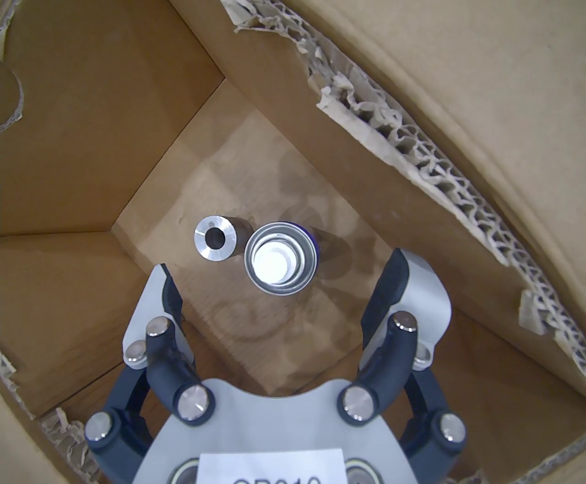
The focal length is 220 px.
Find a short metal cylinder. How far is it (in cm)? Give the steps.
Location: (220, 237)
Endpoints: (220, 260), (225, 216)
Apparent span = √((225 - 220)² + (260 - 216)²) = 44 px
True span ≈ 3.7 cm
Depth = focal length × true span / apparent span = 220 × 3.7 / 44 = 18.5 cm
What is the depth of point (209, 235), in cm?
18.7
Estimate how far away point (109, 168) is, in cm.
19.7
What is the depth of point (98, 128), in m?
0.161
